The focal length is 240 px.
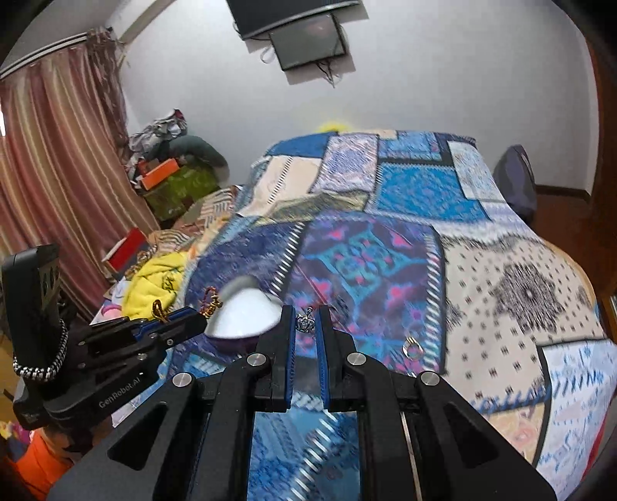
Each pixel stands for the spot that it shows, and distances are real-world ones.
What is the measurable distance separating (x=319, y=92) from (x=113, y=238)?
71.75 inches

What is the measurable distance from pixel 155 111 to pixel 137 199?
812 mm

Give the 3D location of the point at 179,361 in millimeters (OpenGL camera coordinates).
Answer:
(-161, -140, -262)

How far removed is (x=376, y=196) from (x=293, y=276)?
306 mm

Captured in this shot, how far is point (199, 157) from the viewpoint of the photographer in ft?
5.076

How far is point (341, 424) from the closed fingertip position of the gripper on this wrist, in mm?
119

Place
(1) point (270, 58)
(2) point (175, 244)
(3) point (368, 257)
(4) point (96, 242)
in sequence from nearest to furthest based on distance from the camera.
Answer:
1. (3) point (368, 257)
2. (2) point (175, 244)
3. (1) point (270, 58)
4. (4) point (96, 242)

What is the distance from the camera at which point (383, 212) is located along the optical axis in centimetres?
41.7

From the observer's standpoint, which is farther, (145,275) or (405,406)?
(145,275)

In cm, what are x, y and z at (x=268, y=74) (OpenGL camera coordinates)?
(-20.6, 114.0, -117.0)

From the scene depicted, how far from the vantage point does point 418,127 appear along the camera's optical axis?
1.149 meters

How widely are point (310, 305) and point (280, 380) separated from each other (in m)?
0.216

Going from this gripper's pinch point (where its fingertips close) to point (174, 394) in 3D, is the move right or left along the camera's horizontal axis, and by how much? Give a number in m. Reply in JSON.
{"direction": "left", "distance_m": 0.041}

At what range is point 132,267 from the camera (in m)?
0.874

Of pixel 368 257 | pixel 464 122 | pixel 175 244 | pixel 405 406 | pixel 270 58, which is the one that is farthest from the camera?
pixel 270 58

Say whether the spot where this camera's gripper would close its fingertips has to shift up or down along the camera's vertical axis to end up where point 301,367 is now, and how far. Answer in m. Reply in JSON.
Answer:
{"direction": "down", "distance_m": 0.079}

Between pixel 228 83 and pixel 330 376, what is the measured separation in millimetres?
1773

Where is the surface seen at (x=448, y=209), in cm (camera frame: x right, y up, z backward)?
(30.8, 9.5, -42.5)

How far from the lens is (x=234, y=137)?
1.551 meters

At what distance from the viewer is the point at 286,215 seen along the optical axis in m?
0.444

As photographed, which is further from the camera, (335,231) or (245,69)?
(245,69)

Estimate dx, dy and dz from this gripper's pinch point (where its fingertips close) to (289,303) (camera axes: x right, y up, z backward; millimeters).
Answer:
(-17, -24, -168)

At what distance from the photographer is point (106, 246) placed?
139.2 cm

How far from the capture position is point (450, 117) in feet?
3.340

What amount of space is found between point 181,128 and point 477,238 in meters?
1.936

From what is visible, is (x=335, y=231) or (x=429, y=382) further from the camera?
(x=335, y=231)

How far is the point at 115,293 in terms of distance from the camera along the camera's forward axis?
759 millimetres
